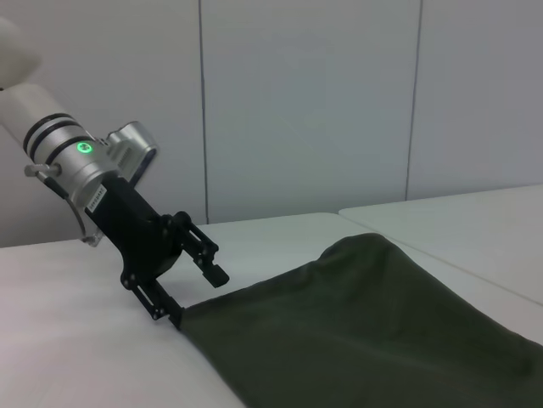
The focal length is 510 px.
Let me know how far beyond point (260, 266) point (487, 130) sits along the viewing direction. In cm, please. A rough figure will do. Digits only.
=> 41
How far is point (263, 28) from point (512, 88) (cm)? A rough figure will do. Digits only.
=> 54
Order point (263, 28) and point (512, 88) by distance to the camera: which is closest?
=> point (263, 28)
